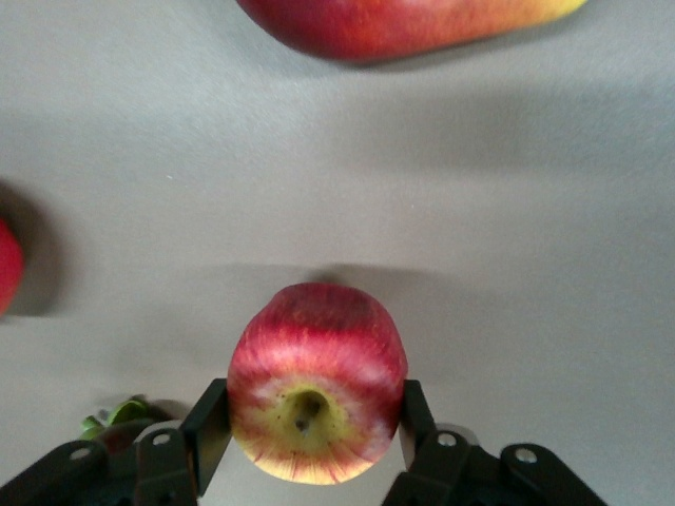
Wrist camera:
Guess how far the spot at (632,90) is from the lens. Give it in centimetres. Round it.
16 cm.
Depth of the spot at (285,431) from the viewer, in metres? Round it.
0.14 m.
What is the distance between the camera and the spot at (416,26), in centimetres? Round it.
13 cm.
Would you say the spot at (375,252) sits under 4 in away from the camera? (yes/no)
No.
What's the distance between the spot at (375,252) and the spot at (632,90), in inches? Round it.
5 in.
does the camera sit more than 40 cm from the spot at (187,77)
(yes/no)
No.
